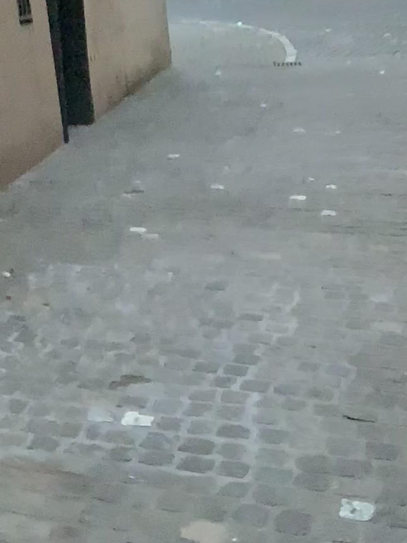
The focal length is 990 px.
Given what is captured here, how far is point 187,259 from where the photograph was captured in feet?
14.9

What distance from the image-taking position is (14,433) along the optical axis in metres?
2.91

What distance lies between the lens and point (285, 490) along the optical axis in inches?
103

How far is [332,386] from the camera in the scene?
10.7ft

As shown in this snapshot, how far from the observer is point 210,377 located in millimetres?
3309

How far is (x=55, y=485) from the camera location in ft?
8.62

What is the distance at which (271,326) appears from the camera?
12.4 ft

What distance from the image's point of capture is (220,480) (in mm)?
2657
